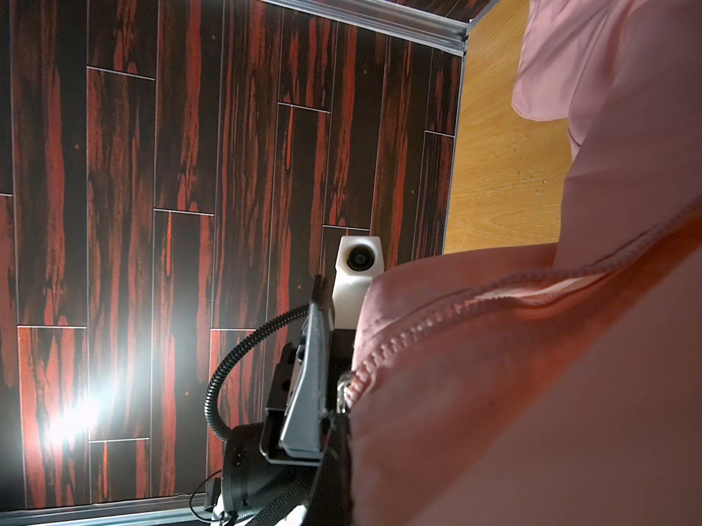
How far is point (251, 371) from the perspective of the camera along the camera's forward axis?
2.164 feet

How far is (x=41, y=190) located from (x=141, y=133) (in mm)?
200

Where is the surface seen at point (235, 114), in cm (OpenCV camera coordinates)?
(-23.3, -28.2, 59.0)

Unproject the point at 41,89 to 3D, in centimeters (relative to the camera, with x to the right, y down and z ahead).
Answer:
(-54.8, -28.8, 51.2)

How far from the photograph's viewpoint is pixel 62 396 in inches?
22.96

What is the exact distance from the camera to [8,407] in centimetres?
56.4

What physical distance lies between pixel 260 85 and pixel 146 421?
703mm

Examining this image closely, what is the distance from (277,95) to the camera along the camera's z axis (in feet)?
1.980

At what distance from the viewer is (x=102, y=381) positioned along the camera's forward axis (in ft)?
1.954

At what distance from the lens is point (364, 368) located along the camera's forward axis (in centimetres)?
10.5

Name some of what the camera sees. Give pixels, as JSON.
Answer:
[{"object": "slider", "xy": [345, 389]}]

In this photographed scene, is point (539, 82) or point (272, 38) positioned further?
point (272, 38)

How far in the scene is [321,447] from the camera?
0.496 feet

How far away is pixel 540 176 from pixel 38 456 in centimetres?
102.9

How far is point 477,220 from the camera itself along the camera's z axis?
1.803 feet

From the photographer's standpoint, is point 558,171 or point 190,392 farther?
point 190,392

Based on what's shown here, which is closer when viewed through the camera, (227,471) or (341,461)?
(341,461)

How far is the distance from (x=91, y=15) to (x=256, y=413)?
0.794m
